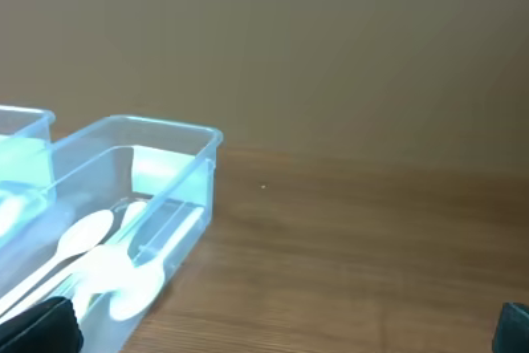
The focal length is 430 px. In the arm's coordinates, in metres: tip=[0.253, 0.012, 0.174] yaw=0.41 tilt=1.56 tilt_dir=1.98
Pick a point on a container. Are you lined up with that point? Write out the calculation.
Container: at (135, 159)
Going straight down, the gripper lands: below the picture
Offset right in the picture ≈ -0.156 m
Offset up in the picture ≈ 0.354 m
Picture right, in the arm's axes = (cos(yaw), sin(yaw)) = (cos(0.41), sin(0.41)) = (0.917, 0.399)
Picture up, in the arm's axes = (-sin(yaw), cos(yaw)) = (-0.399, 0.917)
Move = offset right × picture right + offset up × picture up = -0.156 × (0.917, 0.399) + 0.354 × (-0.399, 0.917) = (-0.284, 0.262) m
Target = tip + move = (0.253, 0.012) + (-0.284, 0.262) = (-0.031, 0.274) m
Length of the move = √((-0.284)² + 0.262²) = 0.386 m
Lined up (within 0.02 m)? 0.386 ≥ 0.02, so no
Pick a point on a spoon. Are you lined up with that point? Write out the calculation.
Spoon: at (85, 232)
Going straight down, the gripper lands: below the picture
Offset right in the picture ≈ -0.179 m
Offset up in the picture ≈ 0.269 m
Picture right, in the arm's axes = (cos(yaw), sin(yaw)) = (cos(0.41), sin(0.41)) = (0.917, 0.399)
Picture up, in the arm's axes = (-sin(yaw), cos(yaw)) = (-0.399, 0.917)
Move = offset right × picture right + offset up × picture up = -0.179 × (0.917, 0.399) + 0.269 × (-0.399, 0.917) = (-0.271, 0.175) m
Target = tip + move = (0.253, 0.012) + (-0.271, 0.175) = (-0.018, 0.187) m
Length of the move = √((-0.271)² + 0.175²) = 0.323 m
Lined up (within 0.02 m)? 0.323 ≥ 0.02, so no
